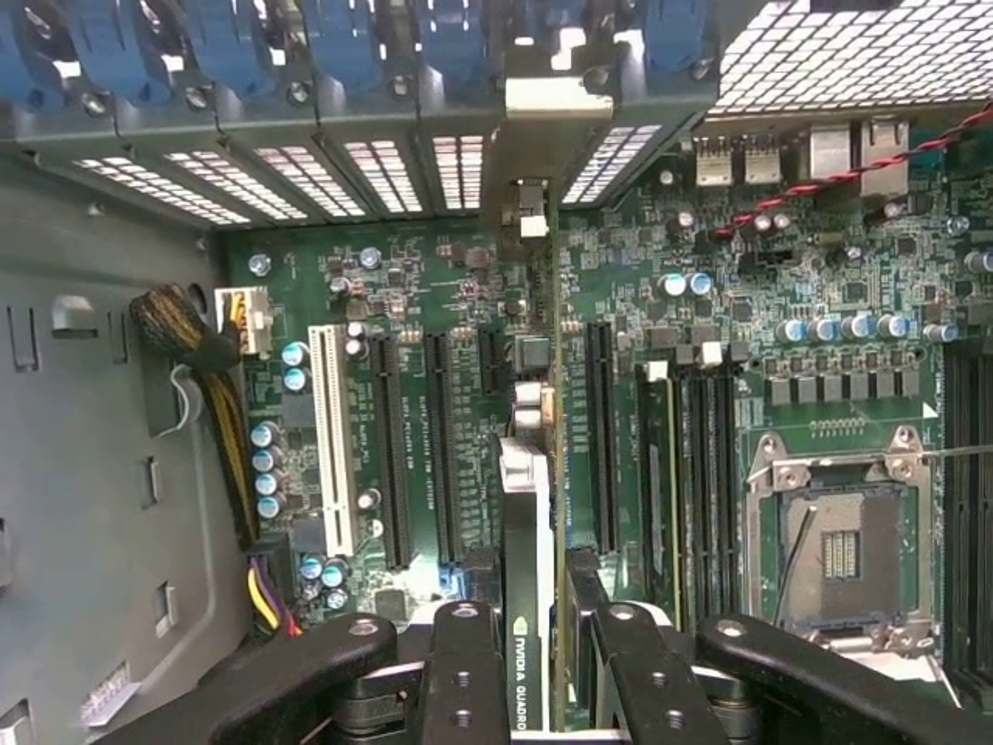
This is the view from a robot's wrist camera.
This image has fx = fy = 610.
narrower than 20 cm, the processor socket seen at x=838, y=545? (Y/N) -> Y
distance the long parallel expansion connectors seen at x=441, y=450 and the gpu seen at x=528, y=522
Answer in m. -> My estimate is 0.10 m.
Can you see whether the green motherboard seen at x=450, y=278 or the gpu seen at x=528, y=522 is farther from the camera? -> The green motherboard, it's more distant.
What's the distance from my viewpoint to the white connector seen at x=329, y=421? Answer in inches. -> I'd estimate 9 in.
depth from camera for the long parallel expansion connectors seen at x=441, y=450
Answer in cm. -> That's 24 cm.
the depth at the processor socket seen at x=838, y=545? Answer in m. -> Somewhere near 0.25 m.
